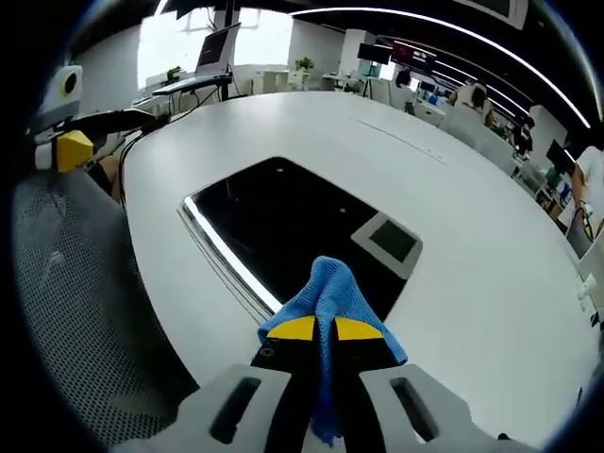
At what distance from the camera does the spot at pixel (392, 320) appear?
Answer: I'd estimate 13.2 cm.
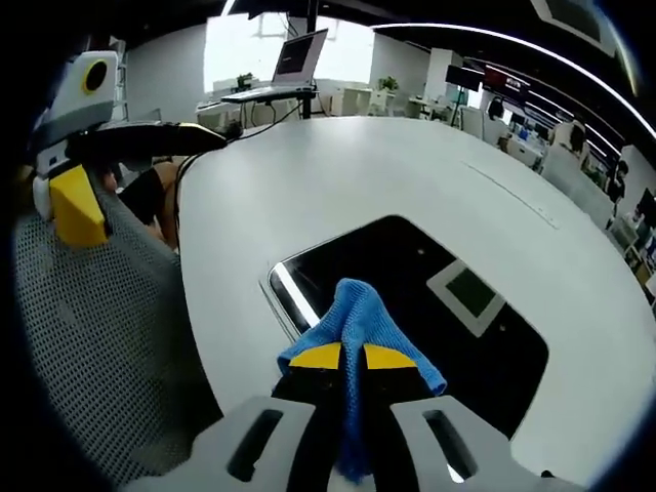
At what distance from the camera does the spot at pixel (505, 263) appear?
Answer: I'd estimate 19.8 cm.
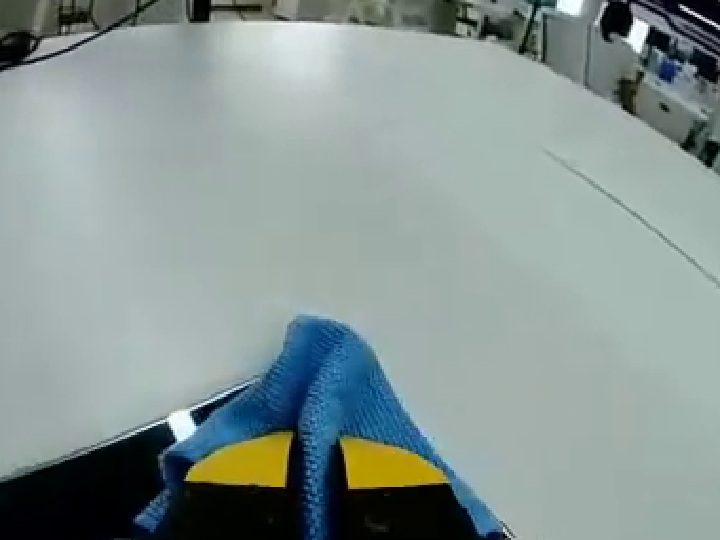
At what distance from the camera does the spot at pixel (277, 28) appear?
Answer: I'd estimate 60.1 cm.
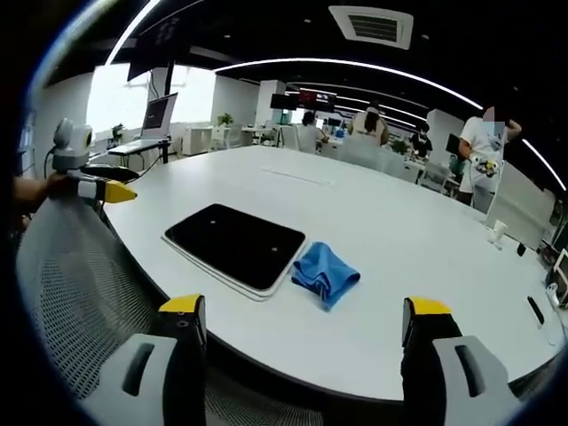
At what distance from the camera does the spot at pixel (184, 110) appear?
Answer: I'd estimate 393.3 cm.
